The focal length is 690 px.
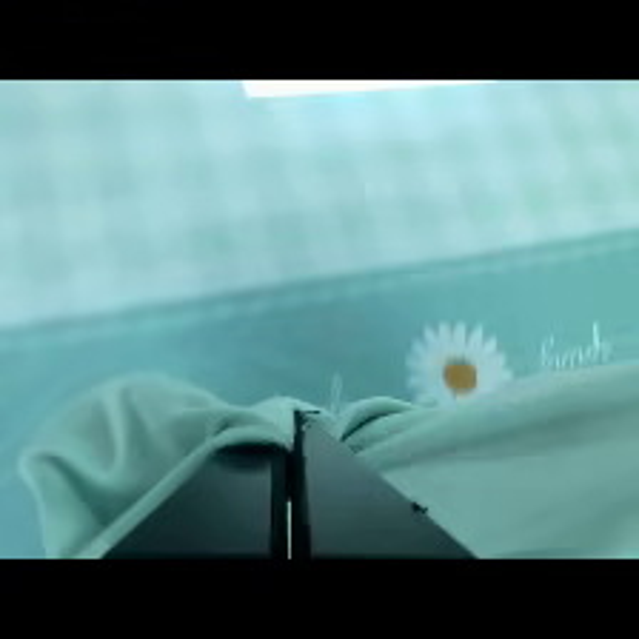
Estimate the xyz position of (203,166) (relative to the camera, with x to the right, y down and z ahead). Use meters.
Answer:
(-0.093, -0.162, 0.678)

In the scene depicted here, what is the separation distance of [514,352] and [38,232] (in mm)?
477

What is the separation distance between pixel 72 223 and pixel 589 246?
54.9cm

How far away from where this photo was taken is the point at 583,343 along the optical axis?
2.382ft

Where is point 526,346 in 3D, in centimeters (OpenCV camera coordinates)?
(23.6, 1.7, 70.7)

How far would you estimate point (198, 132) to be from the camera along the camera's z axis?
2.242ft

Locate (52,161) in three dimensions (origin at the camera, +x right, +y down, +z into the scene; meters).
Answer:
(-0.228, -0.158, 0.639)

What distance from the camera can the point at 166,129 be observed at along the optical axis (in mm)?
676

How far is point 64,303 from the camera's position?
60.5cm

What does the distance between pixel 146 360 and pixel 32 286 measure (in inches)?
4.70

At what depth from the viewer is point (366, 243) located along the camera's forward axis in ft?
2.289

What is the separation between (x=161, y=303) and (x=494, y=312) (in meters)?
0.339

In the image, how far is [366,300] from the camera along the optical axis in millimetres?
679

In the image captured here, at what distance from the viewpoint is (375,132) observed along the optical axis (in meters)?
0.733

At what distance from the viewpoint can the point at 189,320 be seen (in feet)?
2.063

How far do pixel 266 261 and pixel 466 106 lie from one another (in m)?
0.305

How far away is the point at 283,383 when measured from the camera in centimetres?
63.2

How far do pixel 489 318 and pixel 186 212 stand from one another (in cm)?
32.4
